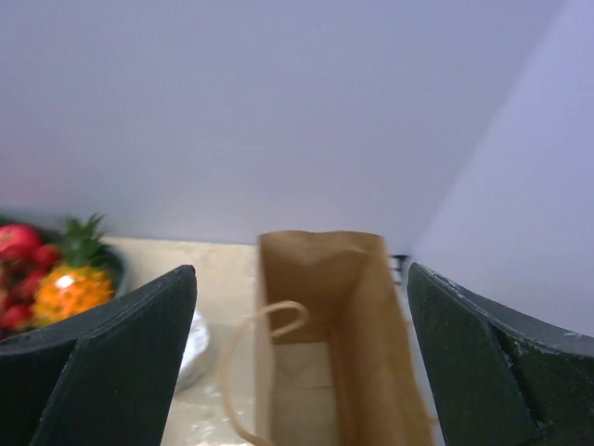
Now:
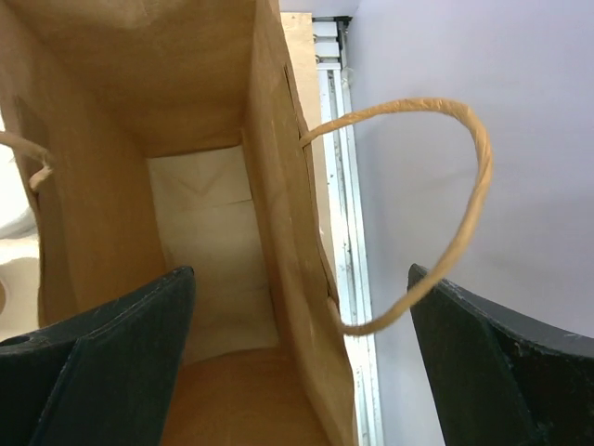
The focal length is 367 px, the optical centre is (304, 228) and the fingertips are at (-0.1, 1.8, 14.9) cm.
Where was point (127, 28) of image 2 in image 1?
[302, 264]
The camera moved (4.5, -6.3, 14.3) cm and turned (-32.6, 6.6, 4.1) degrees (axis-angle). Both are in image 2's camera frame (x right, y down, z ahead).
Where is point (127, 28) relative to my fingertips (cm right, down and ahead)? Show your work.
Same point in image 1: (302, 264)
Lens distortion: small
Without the rotation = (302, 264) rotated by (32.6, -6.6, -4.1) degrees = (250, 42)
Parallax in x = 250 − 127 = 123 px
Pixels from centre = 250 − 304 = -54 px
Depth = (focal length × move right − pixels from centre × move ahead) ÷ parallax = (367 × 4.5 − (-54) × 14.3) ÷ 123 = (1651.5 − (-772.2)) ÷ 123 = 2423.7 ÷ 123 = 19.7 cm
Right of the camera ≈ -9.7 cm
Down from the camera ≈ -10.9 cm
Offset = (right, down, depth) − fingertips = (-9.7, -10.9, 19.7) − (-0.1, 1.8, 14.9) = (-9.6, -12.7, 4.8) cm
Between the fingers? no
